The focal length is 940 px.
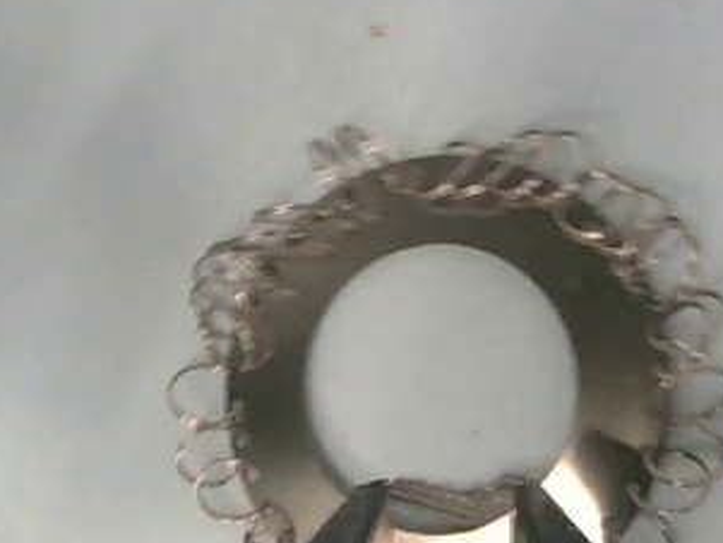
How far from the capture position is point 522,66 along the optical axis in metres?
0.29

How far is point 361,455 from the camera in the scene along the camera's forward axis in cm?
29.2

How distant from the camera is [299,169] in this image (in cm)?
30.9

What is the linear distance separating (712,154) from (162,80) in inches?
7.07

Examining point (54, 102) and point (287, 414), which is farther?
point (54, 102)

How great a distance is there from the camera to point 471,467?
10.99 inches

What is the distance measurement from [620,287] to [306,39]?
12.8 centimetres

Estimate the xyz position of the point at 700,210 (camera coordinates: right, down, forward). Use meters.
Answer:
(0.096, -0.018, 0.263)

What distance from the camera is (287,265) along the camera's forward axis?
306 mm

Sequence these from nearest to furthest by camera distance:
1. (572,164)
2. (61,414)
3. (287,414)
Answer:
(572,164) → (287,414) → (61,414)

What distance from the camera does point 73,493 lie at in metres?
0.33

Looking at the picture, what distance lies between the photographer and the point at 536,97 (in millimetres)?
284

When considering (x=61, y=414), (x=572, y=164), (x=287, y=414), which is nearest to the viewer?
(x=572, y=164)

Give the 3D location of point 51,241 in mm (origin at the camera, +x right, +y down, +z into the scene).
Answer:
(-106, -9, 340)

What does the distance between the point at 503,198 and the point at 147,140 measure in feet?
0.41

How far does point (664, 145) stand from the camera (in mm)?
269

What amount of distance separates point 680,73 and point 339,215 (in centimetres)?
11.0

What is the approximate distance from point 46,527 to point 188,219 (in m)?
0.12

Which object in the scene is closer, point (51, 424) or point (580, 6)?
point (580, 6)

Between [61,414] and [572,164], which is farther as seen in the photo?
[61,414]

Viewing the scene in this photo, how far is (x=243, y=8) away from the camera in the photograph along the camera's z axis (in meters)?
0.32

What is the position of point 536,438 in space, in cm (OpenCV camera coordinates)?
(5.2, 4.9, 27.3)

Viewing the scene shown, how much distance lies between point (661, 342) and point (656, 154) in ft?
0.18
